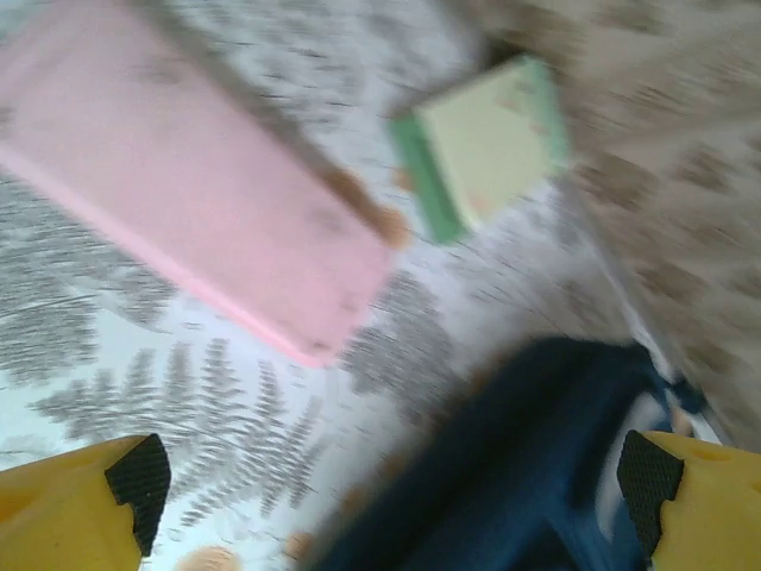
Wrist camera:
1. Which side of the pink book located at column 192, row 179 do I nudge, right or left, so it ends up closer to the middle of the image? Return JSON.
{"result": "left"}
2. Which statement about distance from the camera is false: the green book located at column 482, row 143 is nearer or the pink book located at column 192, row 179 is nearer? Return JSON.
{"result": "the green book is nearer"}
3. A vertical line sweeps across the photo from right to left. Which does it reach last, the pink book located at column 192, row 179 or the green book located at column 482, row 143? Return JSON.
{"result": "the pink book"}
